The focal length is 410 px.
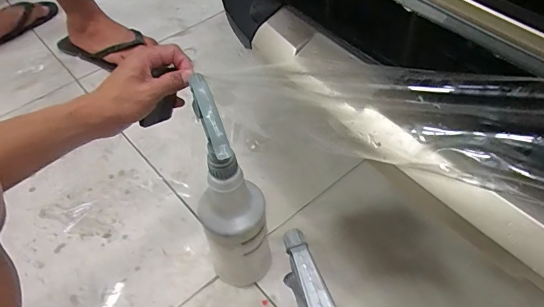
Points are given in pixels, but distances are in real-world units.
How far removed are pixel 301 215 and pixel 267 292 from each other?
0.462 feet

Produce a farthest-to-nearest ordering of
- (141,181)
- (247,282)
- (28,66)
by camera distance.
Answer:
(28,66) → (141,181) → (247,282)

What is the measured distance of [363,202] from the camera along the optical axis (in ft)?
2.266

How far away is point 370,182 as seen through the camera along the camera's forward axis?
71.0 centimetres

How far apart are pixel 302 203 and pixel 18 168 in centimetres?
43.7

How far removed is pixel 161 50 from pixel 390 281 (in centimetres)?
45.3

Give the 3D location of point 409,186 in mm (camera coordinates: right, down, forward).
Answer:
(234, 57, 699)

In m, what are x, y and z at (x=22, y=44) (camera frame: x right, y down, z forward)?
(-0.680, -0.298, 1.133)

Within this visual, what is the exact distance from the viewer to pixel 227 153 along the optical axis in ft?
1.274

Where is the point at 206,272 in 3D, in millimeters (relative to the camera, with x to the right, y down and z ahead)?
(-99, 180, 622)

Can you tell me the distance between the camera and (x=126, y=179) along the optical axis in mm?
763

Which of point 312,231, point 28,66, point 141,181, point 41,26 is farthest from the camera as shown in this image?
point 41,26

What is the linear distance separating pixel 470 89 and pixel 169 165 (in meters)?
0.616

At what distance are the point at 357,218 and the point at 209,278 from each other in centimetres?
25.4

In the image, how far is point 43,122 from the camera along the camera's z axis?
1.244 ft

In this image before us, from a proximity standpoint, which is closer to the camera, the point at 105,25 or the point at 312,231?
the point at 312,231

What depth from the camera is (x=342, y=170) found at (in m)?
0.734

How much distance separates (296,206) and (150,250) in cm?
24.8

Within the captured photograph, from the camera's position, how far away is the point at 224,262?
545 millimetres

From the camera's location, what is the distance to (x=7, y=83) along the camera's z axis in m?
1.013

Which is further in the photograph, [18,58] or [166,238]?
[18,58]

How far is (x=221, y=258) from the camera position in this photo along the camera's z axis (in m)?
0.539

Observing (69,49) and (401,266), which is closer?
(401,266)
